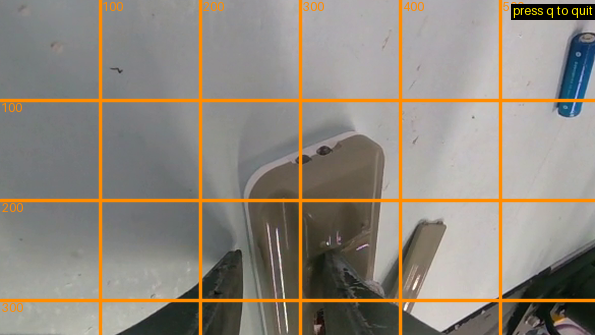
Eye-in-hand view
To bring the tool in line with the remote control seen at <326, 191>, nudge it right.
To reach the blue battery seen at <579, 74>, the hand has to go right.
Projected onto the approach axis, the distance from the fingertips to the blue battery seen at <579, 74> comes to ten centimetres.
